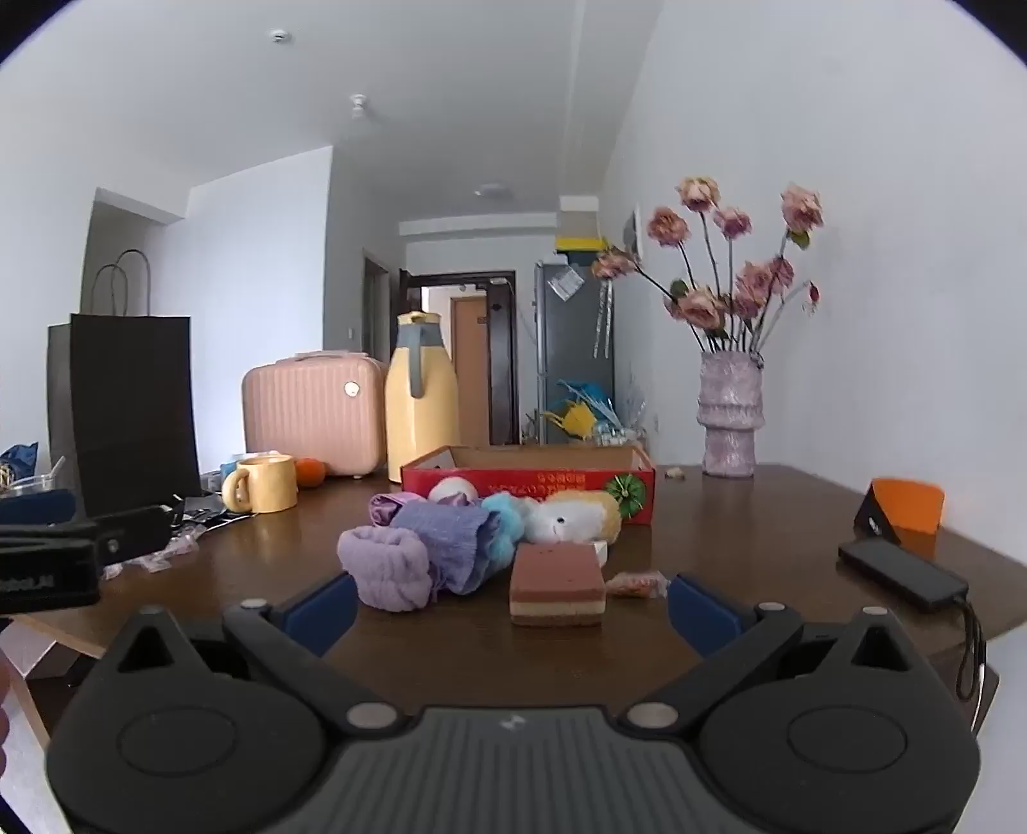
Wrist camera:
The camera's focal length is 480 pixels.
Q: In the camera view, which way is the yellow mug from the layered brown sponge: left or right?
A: left
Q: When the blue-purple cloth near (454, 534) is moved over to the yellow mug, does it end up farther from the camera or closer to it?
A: farther
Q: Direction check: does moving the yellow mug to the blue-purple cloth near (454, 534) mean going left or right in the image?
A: right
